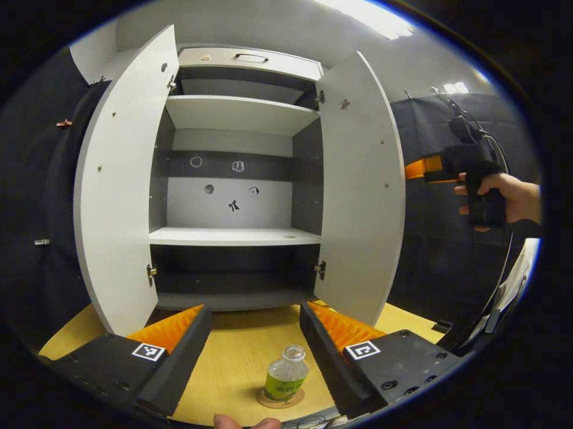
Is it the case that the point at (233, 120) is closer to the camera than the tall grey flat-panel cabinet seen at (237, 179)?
Yes
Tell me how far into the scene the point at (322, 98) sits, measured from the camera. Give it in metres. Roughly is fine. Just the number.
0.51
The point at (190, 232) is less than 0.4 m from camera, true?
No
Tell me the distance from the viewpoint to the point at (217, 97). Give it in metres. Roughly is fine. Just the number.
0.43
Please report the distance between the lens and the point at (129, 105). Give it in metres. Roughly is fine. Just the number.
0.18
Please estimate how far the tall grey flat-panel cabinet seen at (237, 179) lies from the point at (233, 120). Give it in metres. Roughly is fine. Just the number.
0.26
